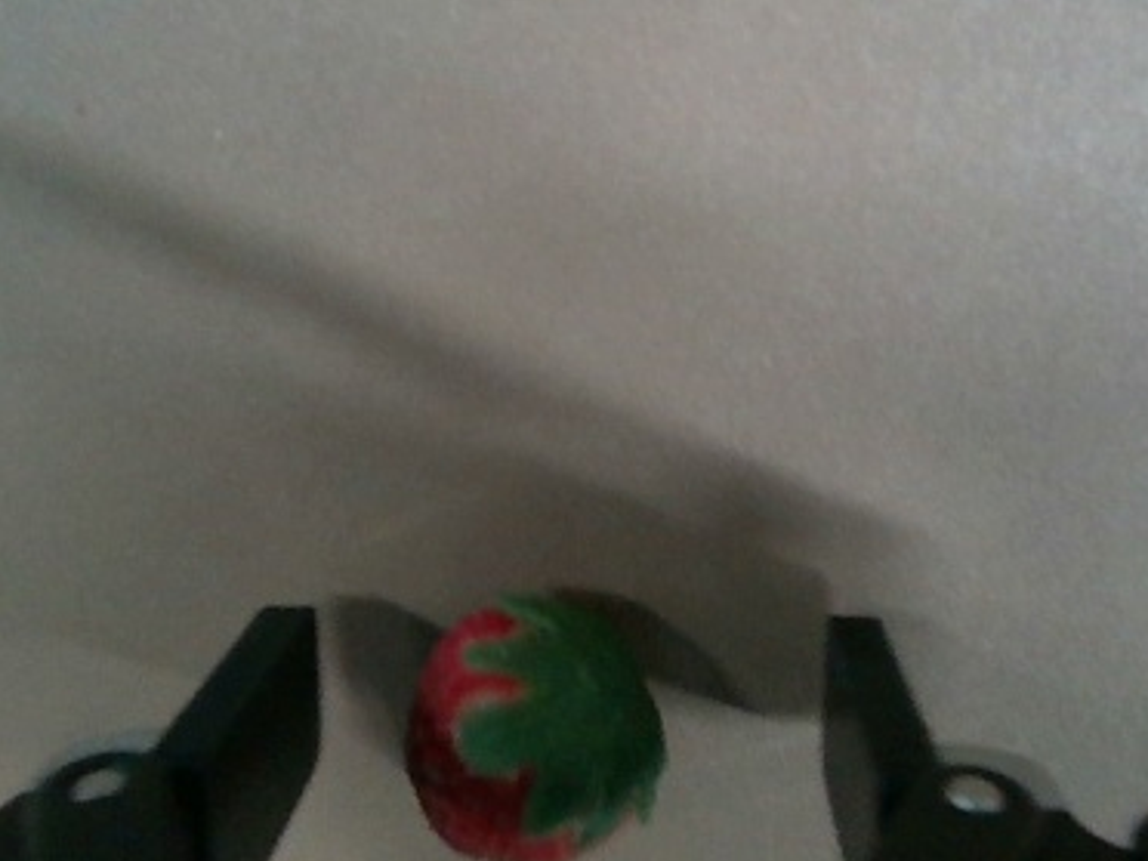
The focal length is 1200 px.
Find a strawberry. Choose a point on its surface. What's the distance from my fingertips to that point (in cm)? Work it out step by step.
Where the fingertips would meet: pixel (570, 709), depth ≈ 16.4 cm
Strawberry: pixel (538, 736), depth ≈ 13.6 cm
Ahead = object depth − fingertip depth = 13.6 − 16.4 = -2.8 cm
Right of the fingertips ≈ -0.2 cm
Down from the fingertips ≈ -0.7 cm
Distance = √(ahead² + right² + down²) = √((-2.8)² + (-0.2)² + (-0.7)²) = 2.9 cm
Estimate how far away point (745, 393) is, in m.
0.148
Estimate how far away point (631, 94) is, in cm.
14.1
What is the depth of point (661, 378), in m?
0.148
